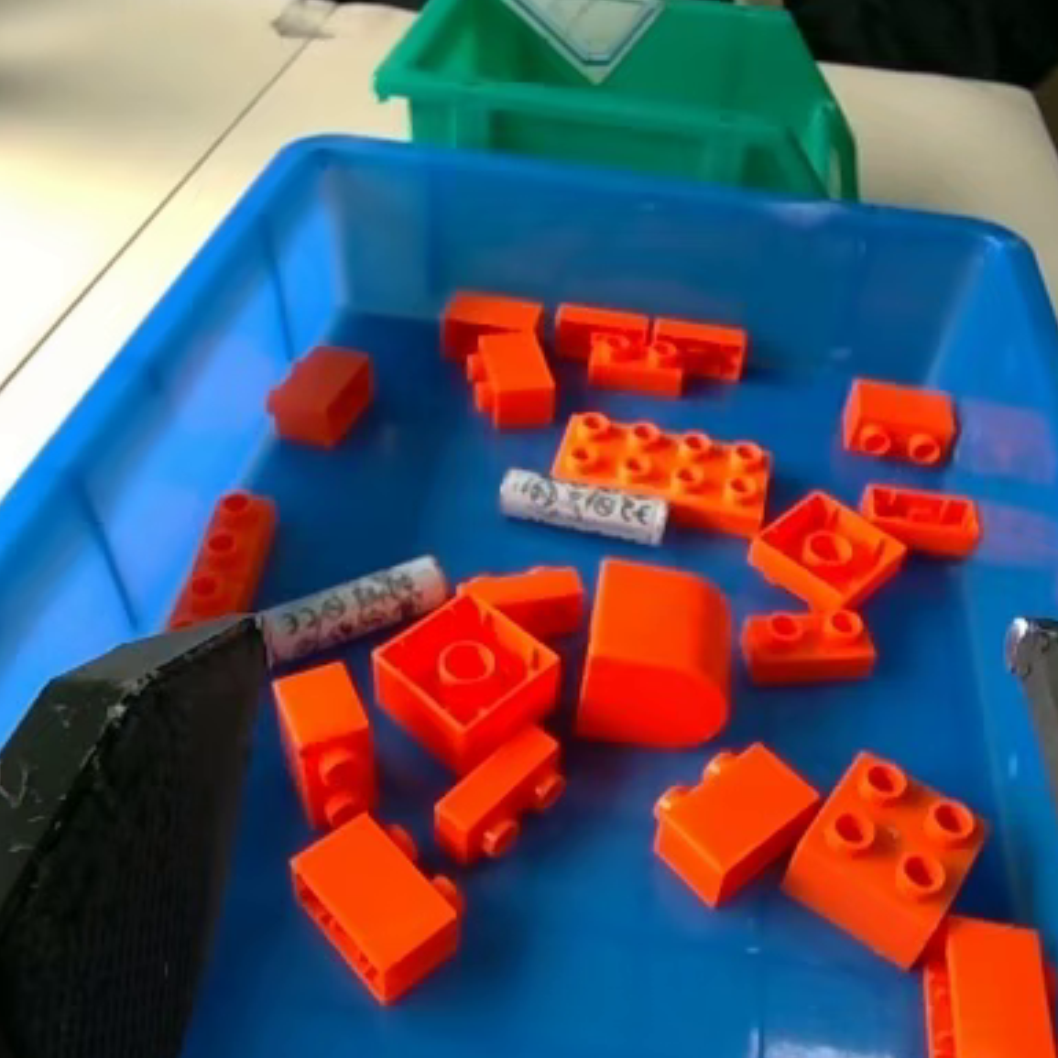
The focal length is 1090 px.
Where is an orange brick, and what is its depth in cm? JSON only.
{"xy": [883, 861], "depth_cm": 20.8}
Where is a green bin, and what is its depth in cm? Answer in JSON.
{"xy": [644, 56], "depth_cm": 42.6}
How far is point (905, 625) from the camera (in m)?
0.27
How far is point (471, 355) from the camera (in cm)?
33.0
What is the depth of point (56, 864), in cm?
6.1
